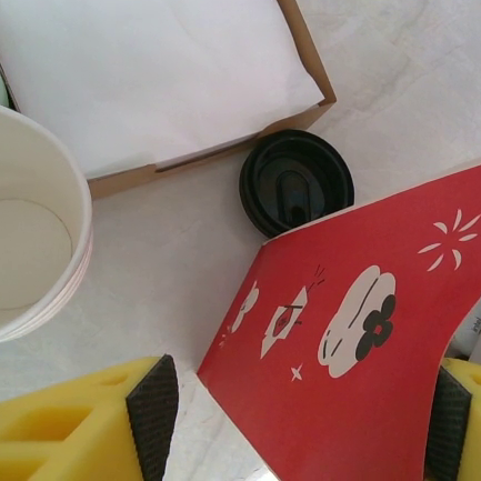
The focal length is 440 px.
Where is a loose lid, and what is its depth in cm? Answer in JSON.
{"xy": [297, 183], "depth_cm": 34.9}
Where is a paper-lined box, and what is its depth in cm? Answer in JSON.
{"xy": [304, 42], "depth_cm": 33.8}
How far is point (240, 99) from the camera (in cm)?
31.8
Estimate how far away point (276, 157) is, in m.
0.343
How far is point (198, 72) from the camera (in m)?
0.311
